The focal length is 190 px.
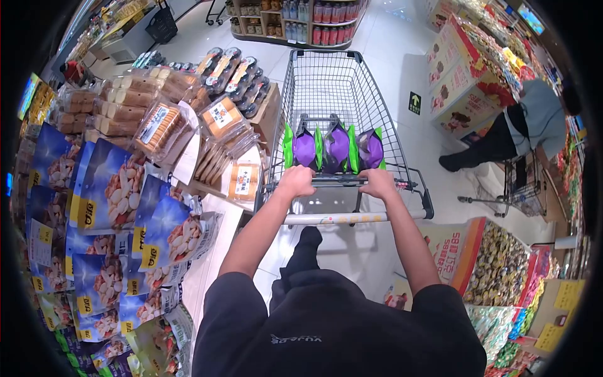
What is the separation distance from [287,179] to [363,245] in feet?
3.521

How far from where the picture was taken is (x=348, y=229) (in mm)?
1385

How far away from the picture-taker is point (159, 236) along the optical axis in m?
0.361

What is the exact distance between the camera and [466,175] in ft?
4.261

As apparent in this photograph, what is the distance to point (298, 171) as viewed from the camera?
0.520 metres

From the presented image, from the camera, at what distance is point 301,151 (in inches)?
28.82

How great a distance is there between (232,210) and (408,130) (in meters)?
1.622

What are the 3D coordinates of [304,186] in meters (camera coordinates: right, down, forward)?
(0.003, -0.015, 0.508)

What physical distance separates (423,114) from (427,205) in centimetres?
147.3

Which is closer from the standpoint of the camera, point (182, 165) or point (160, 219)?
point (160, 219)

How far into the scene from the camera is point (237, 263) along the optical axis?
327 mm

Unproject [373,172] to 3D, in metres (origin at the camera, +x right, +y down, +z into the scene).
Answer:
(0.196, -0.053, 0.513)

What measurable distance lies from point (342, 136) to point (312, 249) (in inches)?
24.69

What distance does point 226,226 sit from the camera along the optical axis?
25.28 inches

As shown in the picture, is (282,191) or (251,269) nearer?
(251,269)

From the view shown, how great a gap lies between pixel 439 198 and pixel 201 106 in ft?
6.264

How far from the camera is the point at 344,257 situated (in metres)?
1.333

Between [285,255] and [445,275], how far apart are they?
103.1cm

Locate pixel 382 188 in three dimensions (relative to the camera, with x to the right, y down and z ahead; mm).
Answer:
(209, -10, 483)

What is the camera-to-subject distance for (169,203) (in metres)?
0.361
